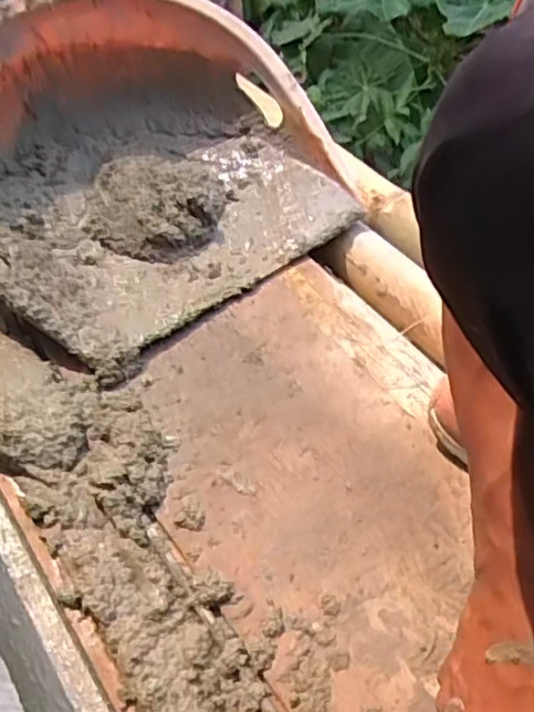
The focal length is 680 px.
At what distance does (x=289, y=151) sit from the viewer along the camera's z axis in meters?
0.861

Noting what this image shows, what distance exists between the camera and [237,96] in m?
0.906

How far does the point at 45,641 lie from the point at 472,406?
36.1 centimetres

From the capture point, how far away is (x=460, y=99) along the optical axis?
0.653ft

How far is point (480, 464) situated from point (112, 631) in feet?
1.036

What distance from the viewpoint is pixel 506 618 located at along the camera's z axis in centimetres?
35.0

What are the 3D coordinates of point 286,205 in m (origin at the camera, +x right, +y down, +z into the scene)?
(0.023, -0.177, 0.827)

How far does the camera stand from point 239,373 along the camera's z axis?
2.237 ft

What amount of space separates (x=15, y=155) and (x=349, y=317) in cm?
45.7

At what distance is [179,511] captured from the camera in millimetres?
580

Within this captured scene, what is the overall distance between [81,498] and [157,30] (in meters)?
0.592

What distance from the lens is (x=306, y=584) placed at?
0.535m

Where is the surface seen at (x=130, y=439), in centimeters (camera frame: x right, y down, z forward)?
(-12.4, 7.7, 61.3)

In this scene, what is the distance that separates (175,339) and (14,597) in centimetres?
30.3

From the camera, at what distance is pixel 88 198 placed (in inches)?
32.94

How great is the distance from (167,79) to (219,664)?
0.788 metres

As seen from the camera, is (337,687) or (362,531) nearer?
(337,687)

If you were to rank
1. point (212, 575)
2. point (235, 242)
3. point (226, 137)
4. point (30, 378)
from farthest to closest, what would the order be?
point (226, 137) → point (235, 242) → point (30, 378) → point (212, 575)

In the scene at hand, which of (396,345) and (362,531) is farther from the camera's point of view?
(396,345)

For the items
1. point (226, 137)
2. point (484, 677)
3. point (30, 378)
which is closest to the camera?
point (484, 677)

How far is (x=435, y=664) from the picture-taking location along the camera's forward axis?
490 mm

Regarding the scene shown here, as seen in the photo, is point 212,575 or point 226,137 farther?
point 226,137

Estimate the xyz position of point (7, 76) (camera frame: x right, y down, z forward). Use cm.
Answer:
(-30.5, -32.7, 84.2)
